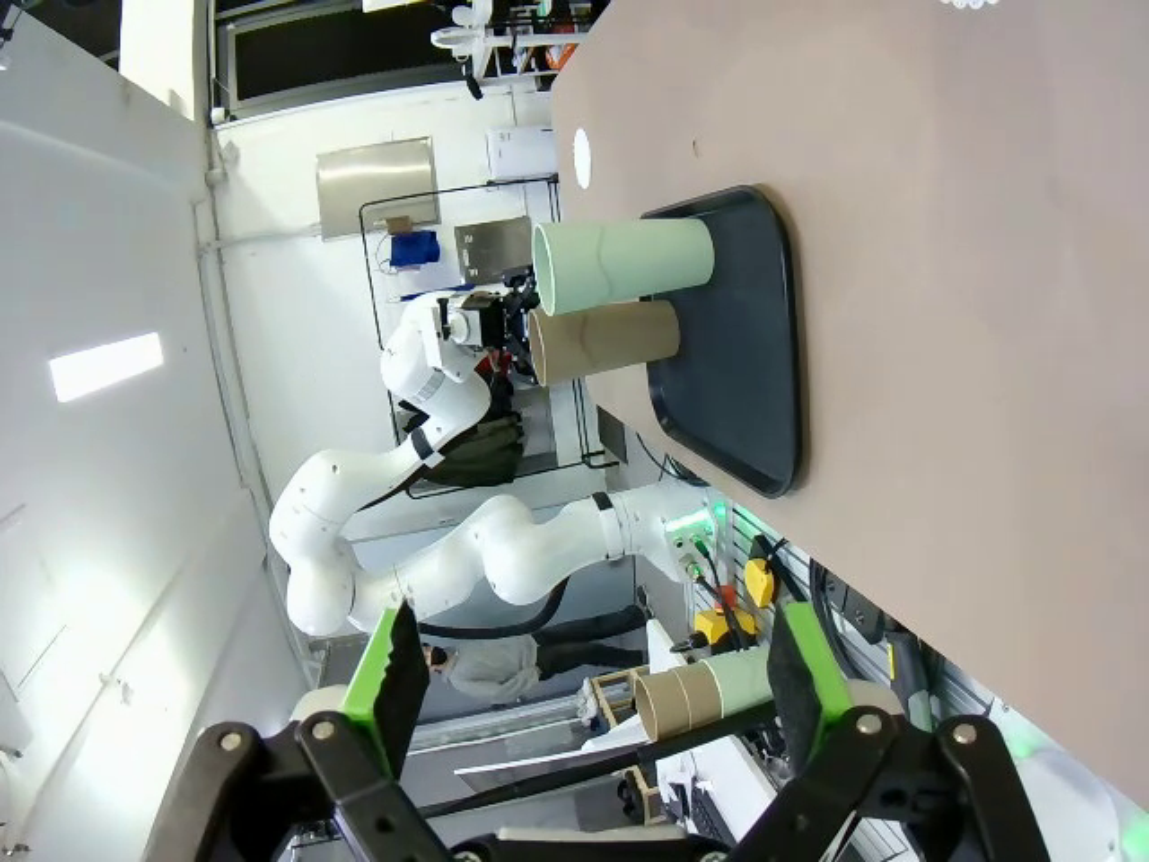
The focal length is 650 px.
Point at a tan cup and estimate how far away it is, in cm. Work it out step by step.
Position in the image: (629, 333)
Endpoints: (533, 347), (679, 335)
Apparent size = sqrt((679 - 533)^2 + (347 - 335)^2) = 146 px
Physical size: about 16.4 cm
Depth = focal length * physical size / apparent size = 650 * 16.4 / 146 = 73.0 cm
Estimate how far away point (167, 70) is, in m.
2.891
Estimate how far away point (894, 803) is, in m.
0.092
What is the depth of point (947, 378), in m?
0.324
